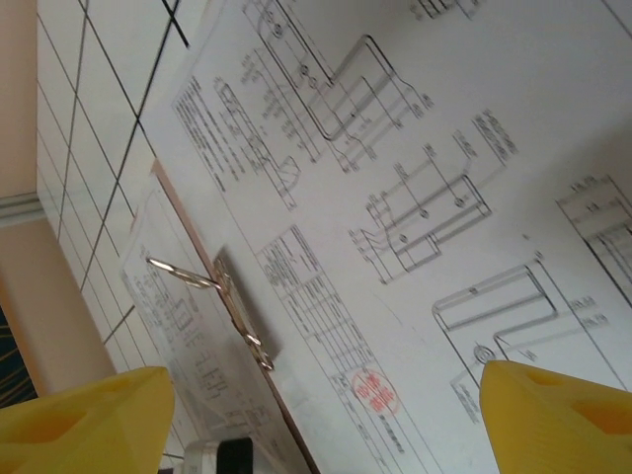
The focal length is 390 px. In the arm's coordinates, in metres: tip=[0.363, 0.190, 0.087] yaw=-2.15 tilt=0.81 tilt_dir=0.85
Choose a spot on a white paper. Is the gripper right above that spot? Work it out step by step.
White paper: pixel (415, 197)
Spot straight below the gripper: (467, 285)
Gap right in the picture: about -0.024 m
Gap up in the picture: about 0.029 m
Picture right, in the arm's axes = (cos(yaw), sin(yaw)) = (cos(-2.15), sin(-2.15)) = (-0.547, -0.837)
Picture up, in the arm's axes = (-sin(yaw), cos(yaw)) = (0.837, -0.547)
Move = gap right * picture right + gap up * picture up = -0.024 * (-0.547, -0.837) + 0.029 * (0.837, -0.547) = (0.037, 0.004) m
Target = tip + move = (0.363, 0.190) + (0.037, 0.004) = (0.400, 0.194) m
Length of the move = sqrt(0.037^2 + 0.004^2) = 0.037 m
Lined up (within 0.02 m)? 0.037 >= 0.02, so no
